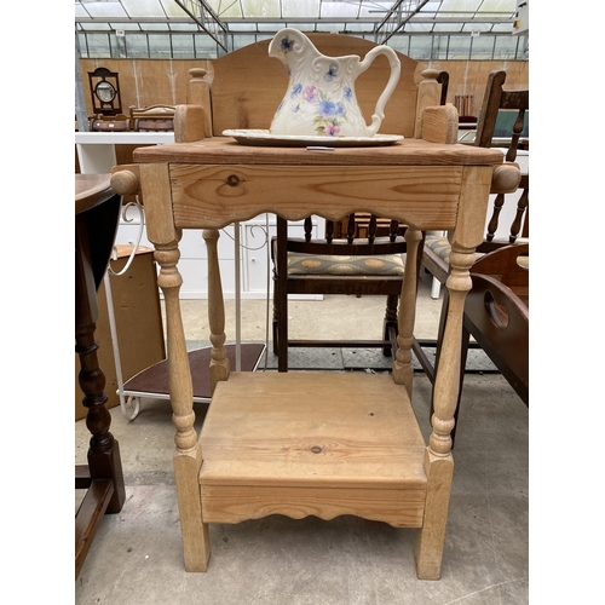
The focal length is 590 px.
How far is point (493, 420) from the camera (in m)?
1.550
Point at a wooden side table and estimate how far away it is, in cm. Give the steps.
Pixel: (93, 378)
Endpoints: (79, 570), (93, 174)
Size in pixels = √((93 − 79)² + (570 − 174)²) = 396 px
Real size ≈ 74.5 cm
Distance from the camera = focal length × real size ÷ size in pixels = 590 × 74.5 ÷ 396 = 111.0 cm
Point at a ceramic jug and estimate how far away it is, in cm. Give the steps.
Pixel: (326, 90)
Endpoints: (269, 55), (384, 110)
Size in pixels = √((384 − 269)² + (110 − 55)²) = 127 px
Real size ≈ 20.8 cm
Distance from the camera = focal length × real size ÷ size in pixels = 590 × 20.8 ÷ 127 = 96.6 cm
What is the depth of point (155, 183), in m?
0.885
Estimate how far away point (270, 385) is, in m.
1.291
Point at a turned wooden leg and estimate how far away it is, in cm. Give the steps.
Pixel: (444, 421)
Endpoints: (427, 578), (461, 249)
Size in pixels = √((461 − 427)² + (578 − 249)²) = 331 px
Real size ≈ 56.0 cm
Distance from the camera = focal length × real size ÷ size in pixels = 590 × 56.0 ÷ 331 = 99.8 cm
